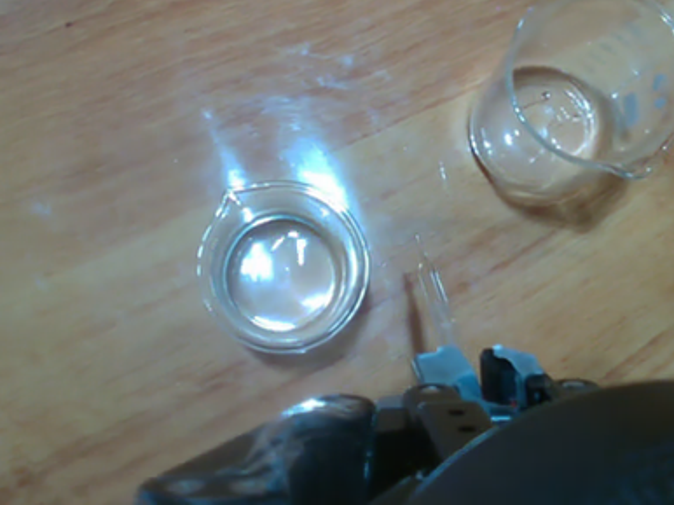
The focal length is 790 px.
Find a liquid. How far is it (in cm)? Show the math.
Pixel: (283, 268)
Edge pixels: (248, 233), (316, 317)
Span in the image = sqrt((316 - 248)**2 + (317 - 233)**2) = 108 px
Actual span ~ 5.6 cm
Depth = focal length * actual span / span in the image = 790 * 5.6 / 108 = 41.0 cm
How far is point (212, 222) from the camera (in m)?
0.42
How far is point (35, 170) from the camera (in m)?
0.42
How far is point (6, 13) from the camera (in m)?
0.43
